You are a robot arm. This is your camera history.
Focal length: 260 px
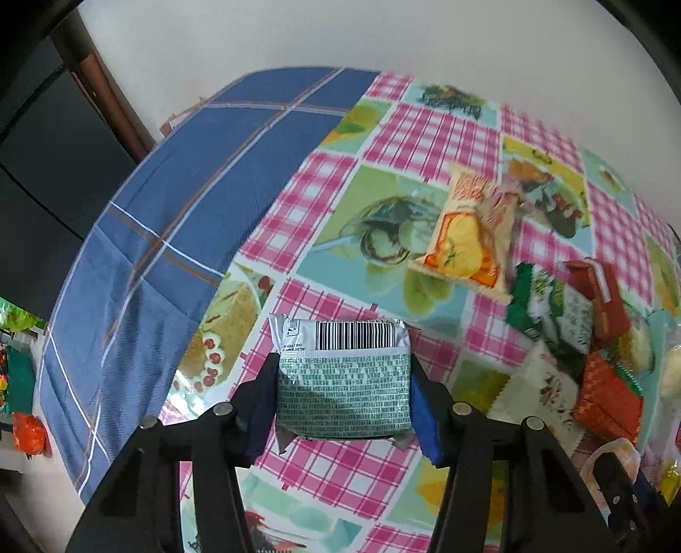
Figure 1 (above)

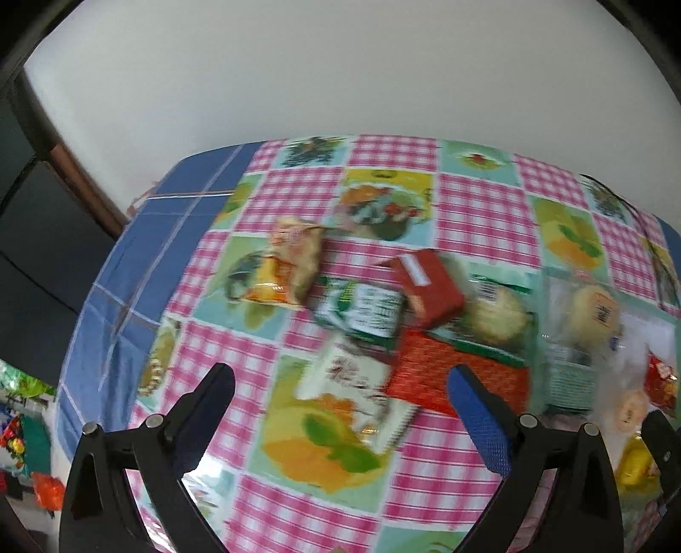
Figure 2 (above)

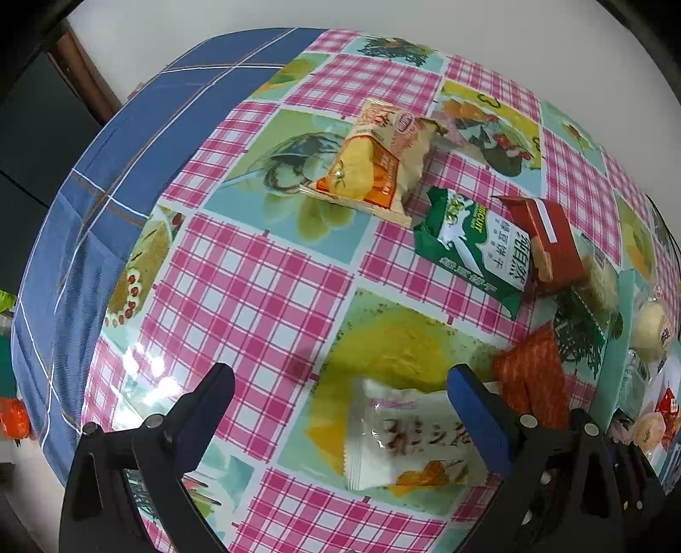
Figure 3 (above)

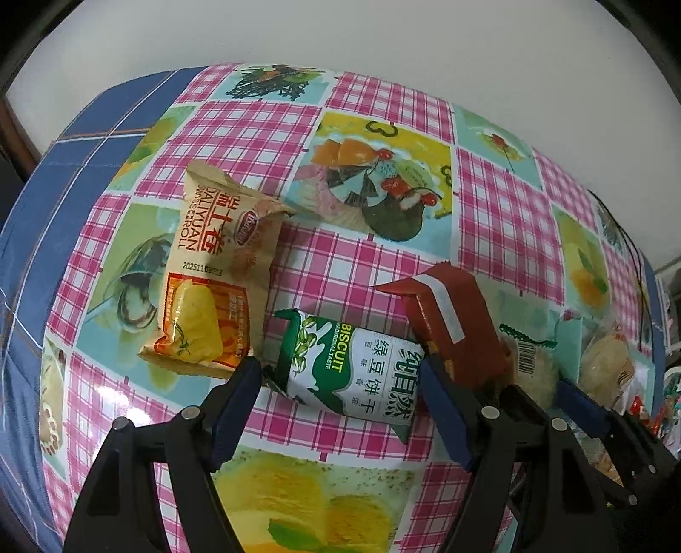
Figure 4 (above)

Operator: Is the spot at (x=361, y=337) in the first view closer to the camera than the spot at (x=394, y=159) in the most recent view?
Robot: Yes
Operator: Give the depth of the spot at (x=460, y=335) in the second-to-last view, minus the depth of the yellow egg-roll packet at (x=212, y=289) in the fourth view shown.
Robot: 1.3 inches
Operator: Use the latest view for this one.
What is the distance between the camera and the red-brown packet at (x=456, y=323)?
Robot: 4.9 inches
